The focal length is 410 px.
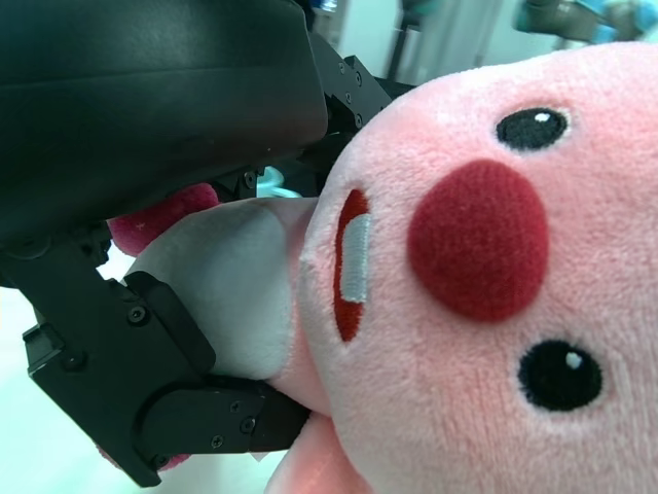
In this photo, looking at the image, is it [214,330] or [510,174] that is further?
[214,330]

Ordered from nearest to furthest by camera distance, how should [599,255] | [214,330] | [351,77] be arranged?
[599,255]
[214,330]
[351,77]

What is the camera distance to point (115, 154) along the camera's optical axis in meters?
0.060

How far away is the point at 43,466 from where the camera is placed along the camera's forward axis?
0.193 m

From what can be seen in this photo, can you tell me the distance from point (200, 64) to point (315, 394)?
0.071 meters

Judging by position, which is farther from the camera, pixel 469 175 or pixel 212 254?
pixel 212 254

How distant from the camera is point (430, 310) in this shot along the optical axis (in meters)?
0.069

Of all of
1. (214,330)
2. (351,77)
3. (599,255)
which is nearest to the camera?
(599,255)

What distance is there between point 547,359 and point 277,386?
6.0cm

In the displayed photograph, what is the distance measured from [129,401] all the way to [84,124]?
0.180 feet

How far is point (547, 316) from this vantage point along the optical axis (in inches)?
2.46

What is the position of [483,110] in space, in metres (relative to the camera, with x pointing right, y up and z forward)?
(0.028, 0.026, 0.077)

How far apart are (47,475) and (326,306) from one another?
0.654 ft

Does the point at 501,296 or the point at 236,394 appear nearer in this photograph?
the point at 501,296

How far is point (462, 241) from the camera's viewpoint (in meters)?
0.066

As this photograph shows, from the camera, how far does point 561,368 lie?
61mm

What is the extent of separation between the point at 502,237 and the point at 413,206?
0.052 ft

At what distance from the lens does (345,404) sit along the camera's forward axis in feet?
0.247

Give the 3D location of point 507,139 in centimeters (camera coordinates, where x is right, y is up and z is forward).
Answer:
(3.0, 1.9, 7.1)

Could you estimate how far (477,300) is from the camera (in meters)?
0.065

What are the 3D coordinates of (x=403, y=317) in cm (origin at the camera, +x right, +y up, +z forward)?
(1.2, -1.2, 7.1)

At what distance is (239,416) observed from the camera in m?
0.094
